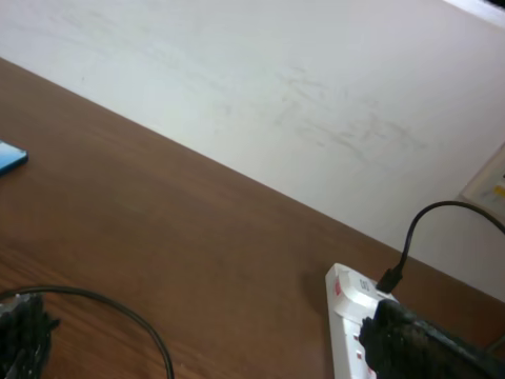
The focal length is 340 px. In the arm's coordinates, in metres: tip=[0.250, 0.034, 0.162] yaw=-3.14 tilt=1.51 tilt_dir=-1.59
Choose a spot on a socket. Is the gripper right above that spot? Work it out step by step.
Socket: at (350, 317)
Where the gripper would land: below the picture
Offset right in the picture ≈ 0.212 m
Offset up in the picture ≈ 0.184 m
Picture right, in the arm's axes = (cos(yaw), sin(yaw)) = (cos(-3.14), sin(-3.14)) = (-1.000, -0.002)
Picture up, in the arm's axes = (-sin(yaw), cos(yaw)) = (0.002, -1.000)
Move = offset right · picture right + offset up · picture up = 0.212 · (-1.000, -0.002) + 0.184 · (0.002, -1.000) = (-0.212, -0.184) m
New position = tip + move = (0.250, 0.034) + (-0.212, -0.184) = (0.038, -0.150) m
Distance to move = √((-0.212)² + (-0.184)²) = 0.281 m
Lined up (within 0.02 m)? 0.281 ≥ 0.02, so no
